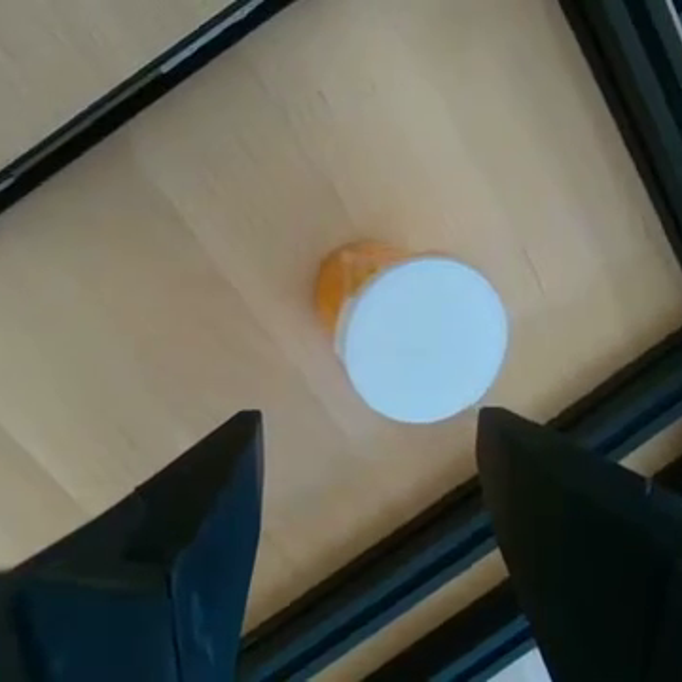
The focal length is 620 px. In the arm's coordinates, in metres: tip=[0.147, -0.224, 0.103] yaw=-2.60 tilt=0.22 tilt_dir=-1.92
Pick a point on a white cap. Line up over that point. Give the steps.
White cap: at (421, 340)
Spot straight below the gripper: (289, 319)
Offset right in the picture ≈ 0.025 m
Offset up in the picture ≈ 0.008 m, after correcting for the viewing angle (in raw pixels, the point is below the landing spot)
Picture right, in the arm's axes = (cos(yaw), sin(yaw)) = (cos(-2.60), sin(-2.60)) = (-0.857, -0.516)
Picture up, in the arm's axes = (-sin(yaw), cos(yaw)) = (0.516, -0.857)
Move = offset right * picture right + offset up * picture up = 0.025 * (-0.857, -0.516) + 0.008 * (0.516, -0.857) = (-0.017, -0.020) m
New position = tip + move = (0.147, -0.224) + (-0.017, -0.020) = (0.130, -0.244) m
Length of the move = sqrt((-0.017)^2 + (-0.020)^2) = 0.026 m
Lined up before the move (within 0.02 m)? 0.026 >= 0.02, so no
